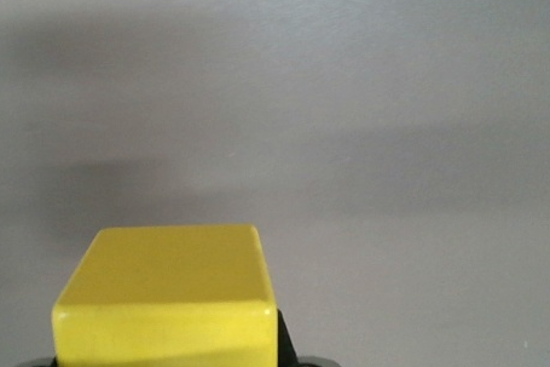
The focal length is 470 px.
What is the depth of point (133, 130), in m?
0.25
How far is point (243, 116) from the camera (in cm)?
25.3
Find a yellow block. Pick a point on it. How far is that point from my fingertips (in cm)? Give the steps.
Where the fingertips would meet: pixel (182, 331), depth ≈ 16.4 cm
Yellow block: pixel (166, 310), depth ≈ 10.3 cm
Forward = object depth - fingertip depth = 10.3 - 16.4 = -6.1 cm
Right of the fingertips ≈ 0.0 cm
Down from the fingertips ≈ -2.7 cm
Total distance = √(forward² + right² + down²) = √((-6.1)² + 0.0² + (-2.7)²) = 6.7 cm
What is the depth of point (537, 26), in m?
0.24
